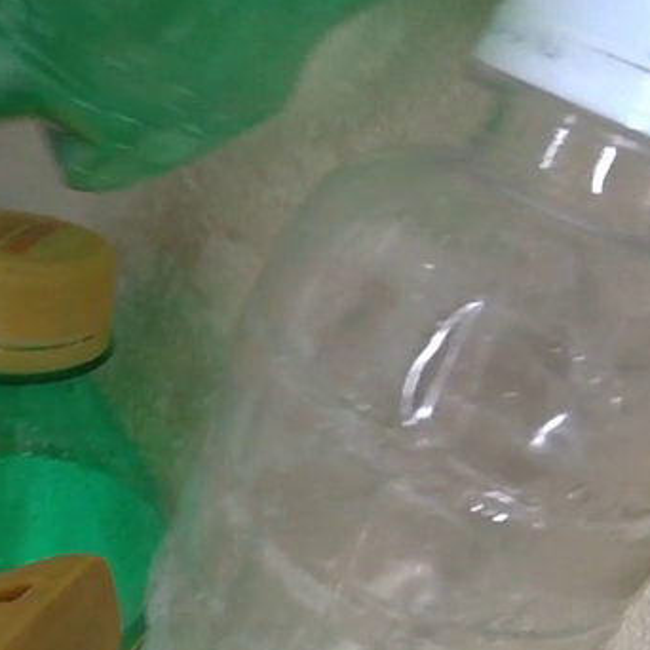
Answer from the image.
**Question:** With +z pointing forward from the camera, does the green bottle near 2,464 have the lesser z coordinate compared with the white cap near 649,10?
**Answer:** no

**Question:** Turn the picture a quarter turn clockwise: would the white cap near 649,10 be below or above the green bottle near 2,464?
**Answer:** below

**Question:** If you scanned the image starting at its right edge, which would you reach last, the green bottle near 2,464 or the white cap near 649,10?
**Answer:** the green bottle

